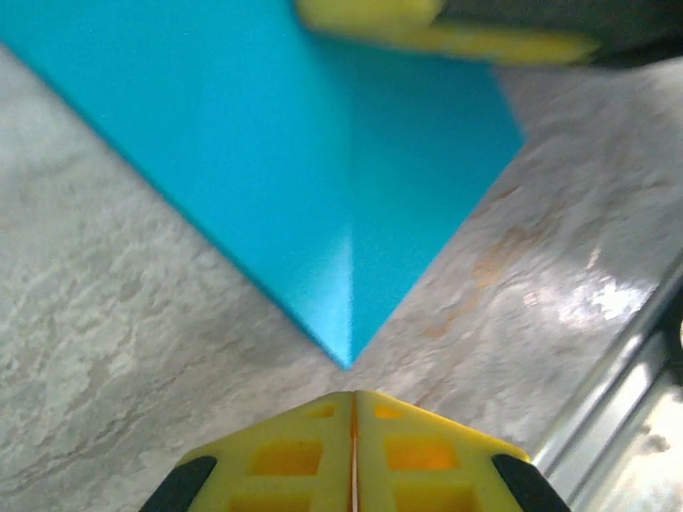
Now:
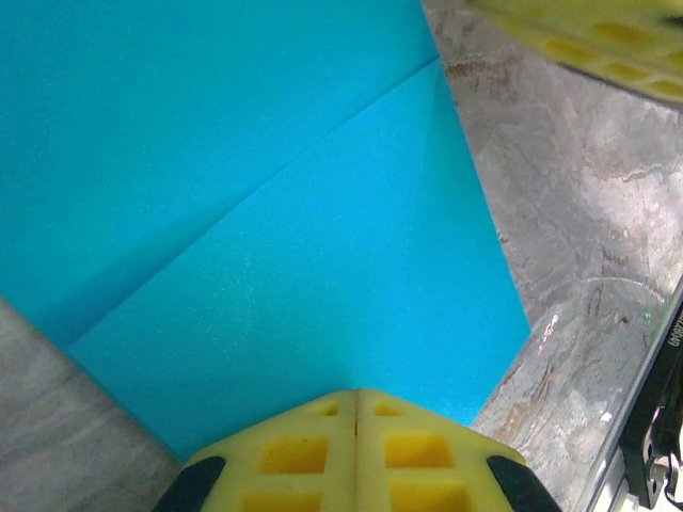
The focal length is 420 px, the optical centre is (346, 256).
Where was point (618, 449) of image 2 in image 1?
[659, 331]
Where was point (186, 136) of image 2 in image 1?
out of view
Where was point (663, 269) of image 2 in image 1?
out of view
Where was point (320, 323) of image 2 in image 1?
[281, 63]
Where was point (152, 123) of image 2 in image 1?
out of view
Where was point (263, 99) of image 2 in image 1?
out of view
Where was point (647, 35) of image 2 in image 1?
out of view
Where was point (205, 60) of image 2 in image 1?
out of view
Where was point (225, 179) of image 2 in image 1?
out of view
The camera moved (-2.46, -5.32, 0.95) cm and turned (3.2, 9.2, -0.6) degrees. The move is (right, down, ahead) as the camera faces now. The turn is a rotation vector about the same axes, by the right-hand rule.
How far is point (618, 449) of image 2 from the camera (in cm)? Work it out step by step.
Match in image 1: (659, 331)
Lens distortion: small
Without the rotation = (659, 331) rotated by (-3.2, -9.2, 0.6) degrees = (566, 350)
Shift in y = 350 - 449 = -99 px
Pixels from centre = 350 - 256 = 94 px
Depth = (focal length * move down - pixels from centre * move ahead) / shift = (420 * (-5.32) - 94 * 0.95) / (-99) = (-2234.4 - 89.3) / (-99) = -2323.7 / (-99) = 23.5 cm
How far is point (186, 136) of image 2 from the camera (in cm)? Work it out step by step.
Match in image 1: out of view, so can't triangulate
Depth by eye ≈ 6.5 cm
